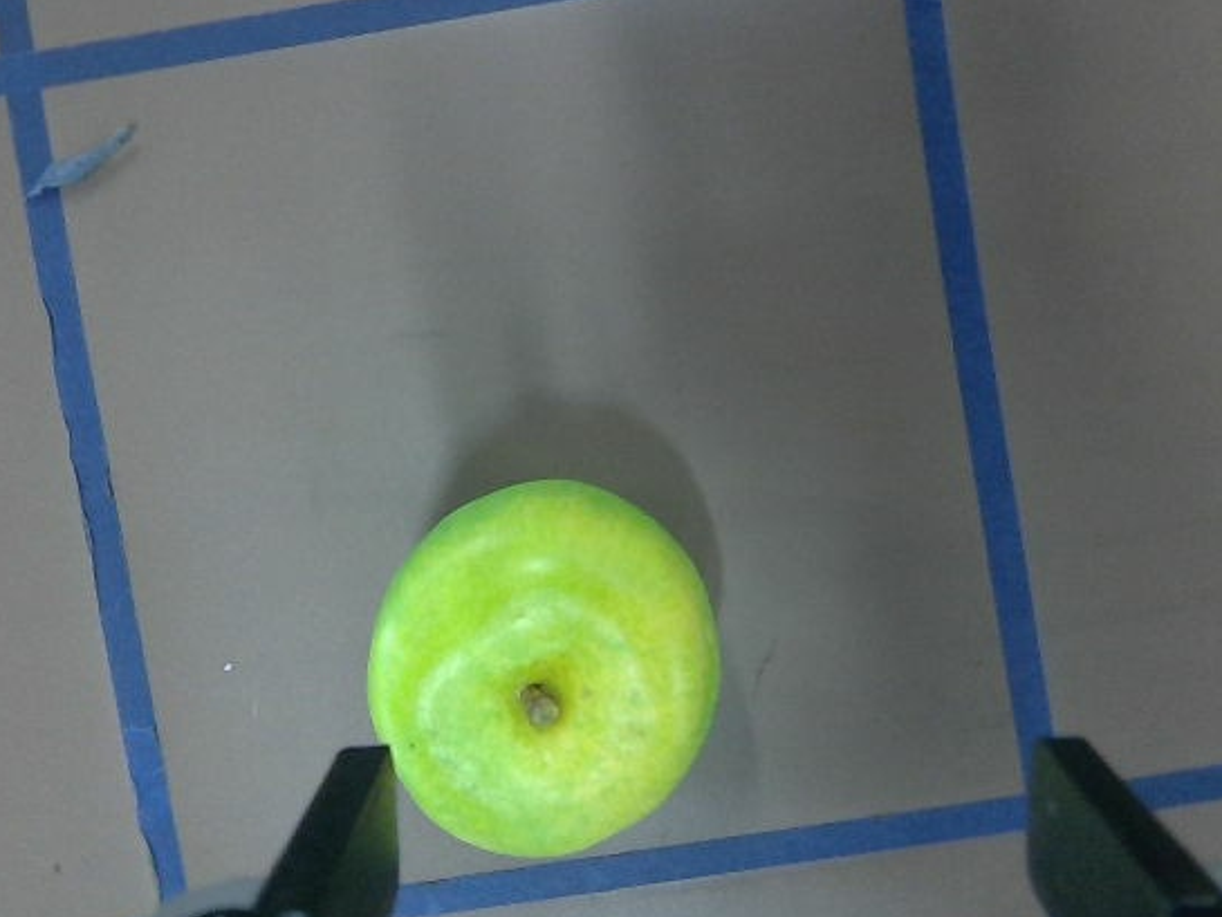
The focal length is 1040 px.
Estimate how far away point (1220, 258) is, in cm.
27.0
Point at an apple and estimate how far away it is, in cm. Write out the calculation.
Pixel: (545, 646)
Edge pixels: (464, 508), (625, 829)
Size in the image = √((625 - 464)² + (829 - 508)²) = 359 px
Real size ≈ 7.9 cm
Depth = focal length · real size / size in the image = 1040 · 7.9 / 359 = 22.9 cm
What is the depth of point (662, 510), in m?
0.275
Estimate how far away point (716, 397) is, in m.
0.273
